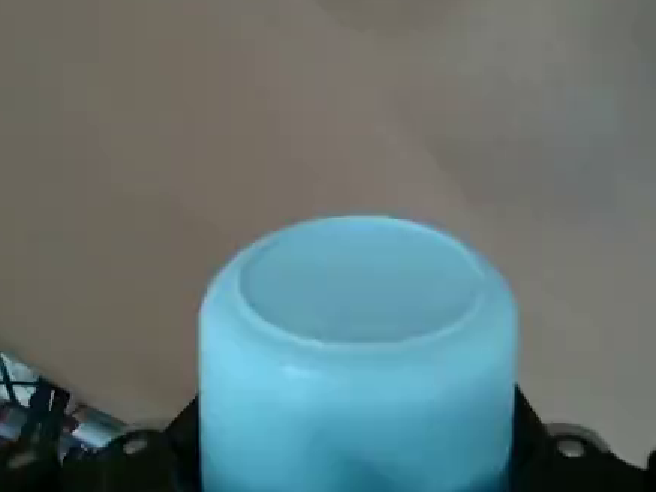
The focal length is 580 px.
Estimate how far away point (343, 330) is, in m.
0.10
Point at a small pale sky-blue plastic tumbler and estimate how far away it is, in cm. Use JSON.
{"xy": [360, 333], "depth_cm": 10.0}
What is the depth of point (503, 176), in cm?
28.2
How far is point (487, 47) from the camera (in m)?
0.23
